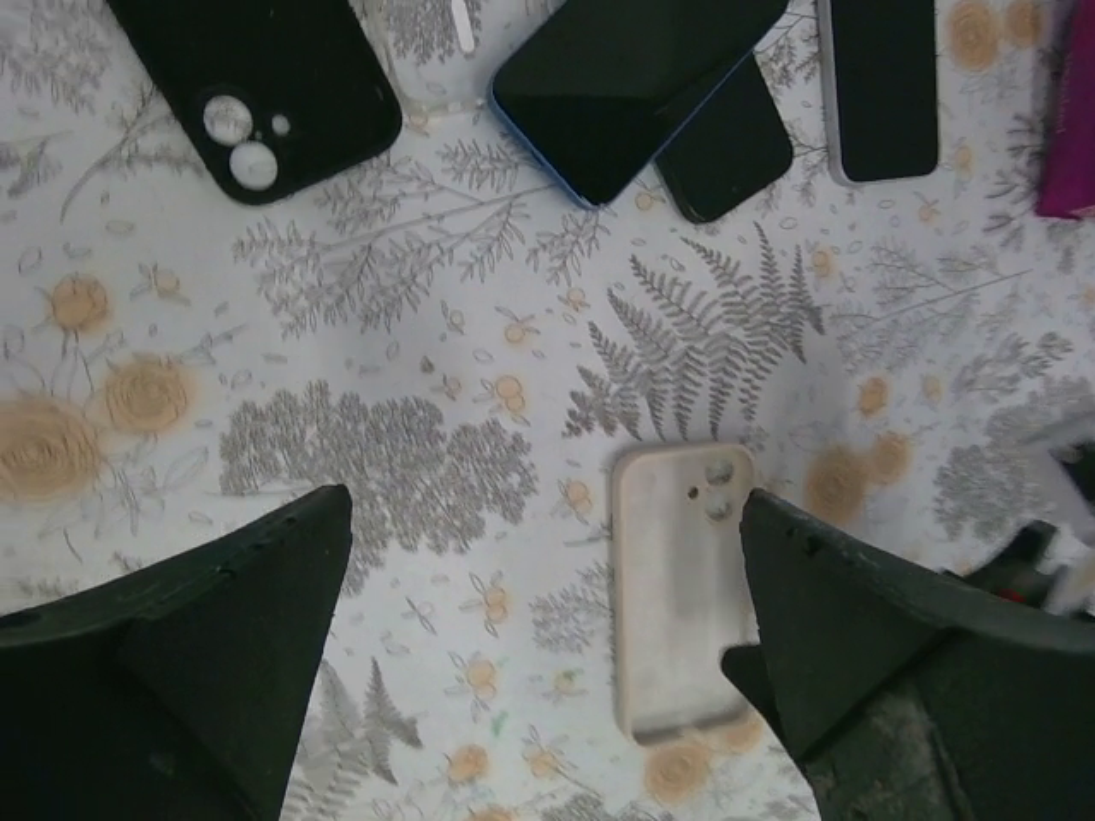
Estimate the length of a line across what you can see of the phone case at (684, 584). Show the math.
Actual size ≈ 15.4 cm
Edges: (684, 447), (684, 734)
Size in pixels = 734 - 447 = 287 px
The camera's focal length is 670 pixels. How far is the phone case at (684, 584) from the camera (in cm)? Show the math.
Distance from the camera = focal length × actual size / size in pixels = 670 × 15.4 / 287 = 36.0 cm
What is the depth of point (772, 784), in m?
0.376
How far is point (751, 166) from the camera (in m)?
0.319
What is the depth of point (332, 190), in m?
0.264
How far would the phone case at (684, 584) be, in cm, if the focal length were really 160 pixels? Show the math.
Distance from the camera = focal length × actual size / size in pixels = 160 × 15.4 / 287 = 8.6 cm
